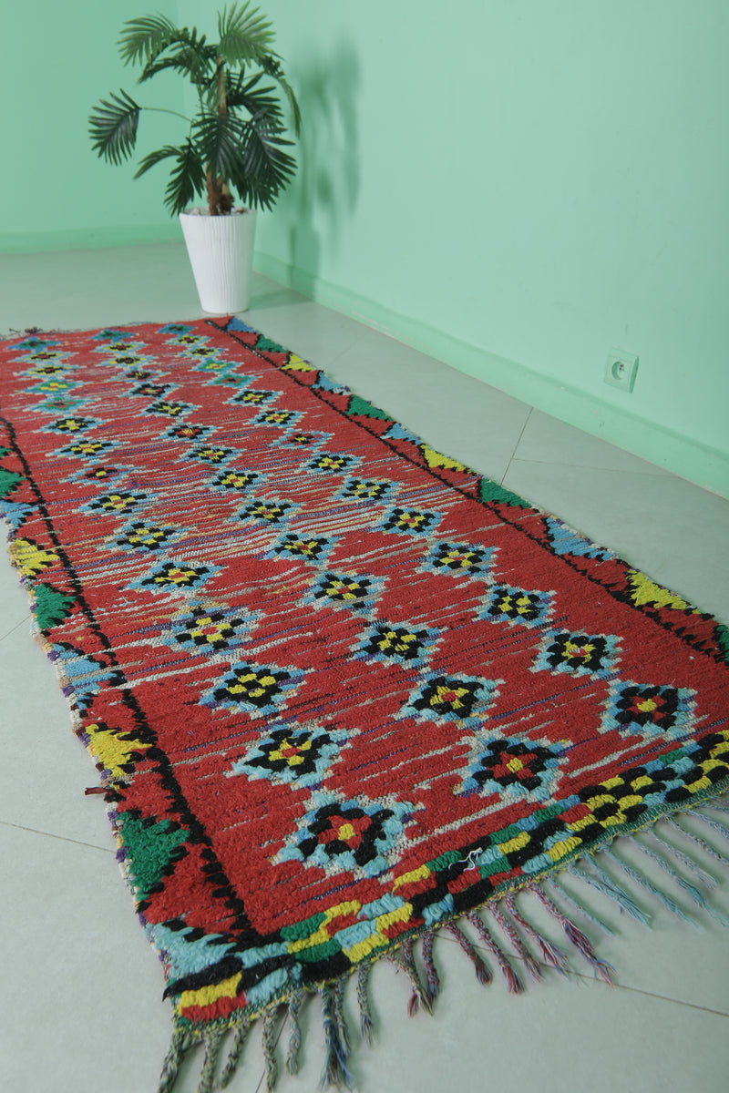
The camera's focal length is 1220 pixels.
the white ceramic planter width estimate - 0.19 meters.
the white ceramic planter longest visible dimension - 0.29 meters.
viewer distance to the white ceramic planter - 3.58 meters.
